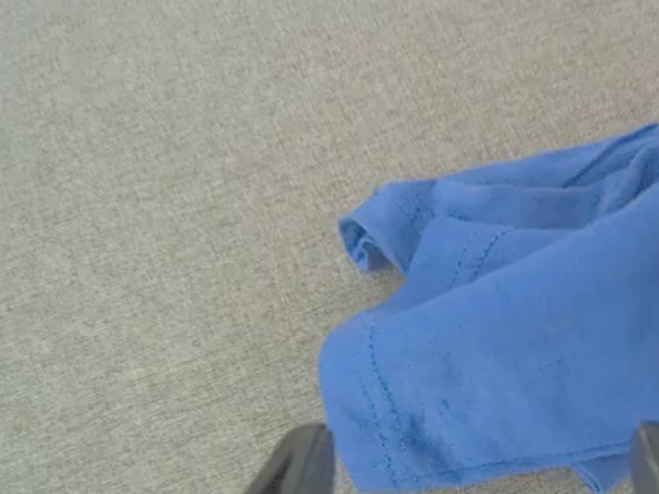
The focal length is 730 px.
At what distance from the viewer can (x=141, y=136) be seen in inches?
11.01

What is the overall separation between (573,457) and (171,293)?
5.29 inches

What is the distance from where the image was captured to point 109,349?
24.1cm

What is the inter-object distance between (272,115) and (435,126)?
0.182ft

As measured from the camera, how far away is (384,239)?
0.677 ft

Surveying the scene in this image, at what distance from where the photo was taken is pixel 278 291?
23.7 centimetres

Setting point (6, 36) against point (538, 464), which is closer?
point (538, 464)

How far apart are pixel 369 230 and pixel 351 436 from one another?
5.7 cm

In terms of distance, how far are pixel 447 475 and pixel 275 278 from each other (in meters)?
0.09

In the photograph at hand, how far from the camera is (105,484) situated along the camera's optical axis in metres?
0.22

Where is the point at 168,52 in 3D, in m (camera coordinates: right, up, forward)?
(-0.054, 0.067, 0.297)

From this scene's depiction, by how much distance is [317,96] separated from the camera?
27.1 centimetres

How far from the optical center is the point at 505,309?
0.17m

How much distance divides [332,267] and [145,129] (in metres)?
0.09

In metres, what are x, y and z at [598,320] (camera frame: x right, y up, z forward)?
(0.060, -0.015, 0.158)

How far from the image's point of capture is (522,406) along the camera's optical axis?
0.17 meters

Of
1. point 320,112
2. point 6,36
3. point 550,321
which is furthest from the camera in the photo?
point 6,36

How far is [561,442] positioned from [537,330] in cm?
3.2

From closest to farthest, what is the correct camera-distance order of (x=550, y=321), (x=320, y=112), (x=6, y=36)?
(x=550, y=321) → (x=320, y=112) → (x=6, y=36)

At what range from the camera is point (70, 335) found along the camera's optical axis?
24.7 cm

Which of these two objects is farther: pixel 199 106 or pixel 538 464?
pixel 199 106

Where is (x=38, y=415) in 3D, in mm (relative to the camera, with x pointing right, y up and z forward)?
(-85, -51, 236)
